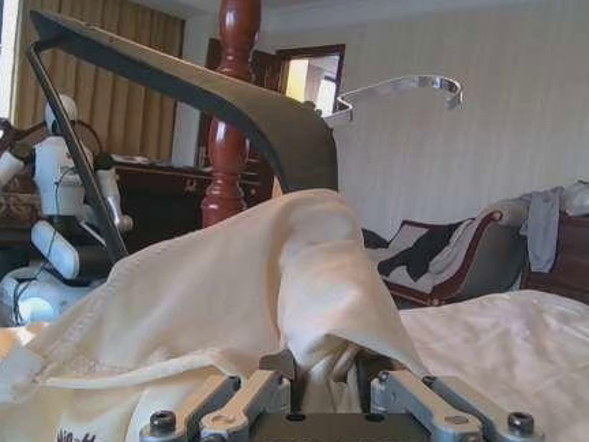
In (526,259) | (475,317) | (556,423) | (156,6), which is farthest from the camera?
(156,6)

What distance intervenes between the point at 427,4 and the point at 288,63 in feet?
5.459

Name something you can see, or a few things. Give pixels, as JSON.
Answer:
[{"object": "hanger", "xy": [209, 82]}]

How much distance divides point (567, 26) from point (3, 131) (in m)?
4.552

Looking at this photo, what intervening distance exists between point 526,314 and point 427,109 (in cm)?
310.7

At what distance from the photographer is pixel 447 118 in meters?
4.087

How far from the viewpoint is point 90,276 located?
239.4 centimetres

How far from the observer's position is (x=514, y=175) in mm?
3706

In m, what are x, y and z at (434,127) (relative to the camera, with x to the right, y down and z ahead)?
(1.091, -0.724, 4.188)

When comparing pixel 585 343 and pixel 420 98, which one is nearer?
pixel 585 343

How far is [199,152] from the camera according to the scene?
518.6cm

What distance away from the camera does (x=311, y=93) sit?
5.277 metres

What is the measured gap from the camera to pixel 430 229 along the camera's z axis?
370.8cm

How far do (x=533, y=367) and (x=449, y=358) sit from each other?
0.160m

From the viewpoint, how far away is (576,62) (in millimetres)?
3452

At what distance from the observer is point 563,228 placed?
3001mm

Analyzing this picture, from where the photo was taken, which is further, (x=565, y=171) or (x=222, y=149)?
(x=565, y=171)

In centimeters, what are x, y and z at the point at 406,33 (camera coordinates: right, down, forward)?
(91.8, -152.3, 439.9)
